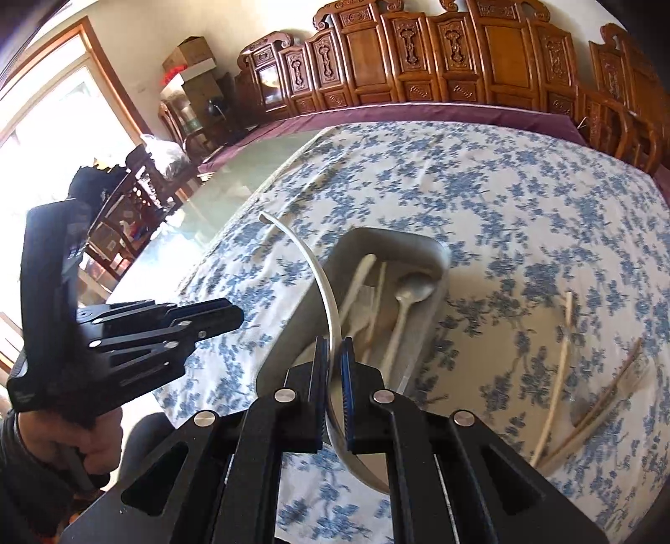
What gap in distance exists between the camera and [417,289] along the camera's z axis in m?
0.27

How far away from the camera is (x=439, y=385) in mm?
208

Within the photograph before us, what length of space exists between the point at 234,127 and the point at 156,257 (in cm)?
141.6

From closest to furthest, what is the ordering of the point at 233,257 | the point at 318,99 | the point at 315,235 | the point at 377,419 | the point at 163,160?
the point at 377,419 < the point at 315,235 < the point at 233,257 < the point at 318,99 < the point at 163,160

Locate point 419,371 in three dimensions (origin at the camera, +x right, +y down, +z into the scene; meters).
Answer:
(0.080, 0.083, 0.221)

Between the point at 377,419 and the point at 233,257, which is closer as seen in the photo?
the point at 377,419

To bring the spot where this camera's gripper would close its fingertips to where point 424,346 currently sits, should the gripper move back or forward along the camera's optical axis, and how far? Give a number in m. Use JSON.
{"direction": "forward", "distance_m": 0.083}

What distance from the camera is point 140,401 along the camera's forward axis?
0.30m

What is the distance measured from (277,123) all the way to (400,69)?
2.775 ft

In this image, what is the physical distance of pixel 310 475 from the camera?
0.19 metres

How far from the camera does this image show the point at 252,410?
6.9 centimetres

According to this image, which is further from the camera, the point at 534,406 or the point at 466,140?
the point at 466,140

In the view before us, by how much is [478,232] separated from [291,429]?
1.047 ft

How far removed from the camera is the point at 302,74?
116.3cm

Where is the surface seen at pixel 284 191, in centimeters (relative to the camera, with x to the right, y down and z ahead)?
(-10.1, -18.6, 49.9)

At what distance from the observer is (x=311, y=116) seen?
125.7 centimetres

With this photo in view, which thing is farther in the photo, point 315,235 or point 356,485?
point 315,235

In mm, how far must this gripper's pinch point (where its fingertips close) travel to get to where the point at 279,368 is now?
127

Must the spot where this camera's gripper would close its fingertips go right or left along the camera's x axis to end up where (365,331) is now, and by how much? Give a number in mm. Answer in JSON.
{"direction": "right", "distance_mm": 32}

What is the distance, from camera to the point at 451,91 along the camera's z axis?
2.808 feet

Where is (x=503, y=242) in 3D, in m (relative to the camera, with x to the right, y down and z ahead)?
(0.213, -0.051, 0.270)

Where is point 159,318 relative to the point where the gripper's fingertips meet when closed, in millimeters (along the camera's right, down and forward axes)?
(-126, -10, 25)

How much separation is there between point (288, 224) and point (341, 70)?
1221mm

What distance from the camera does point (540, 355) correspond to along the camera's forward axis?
7.16 inches

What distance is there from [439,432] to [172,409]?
356mm

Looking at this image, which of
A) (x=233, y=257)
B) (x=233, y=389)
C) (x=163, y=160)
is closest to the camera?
(x=233, y=389)

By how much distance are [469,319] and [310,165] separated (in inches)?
18.89
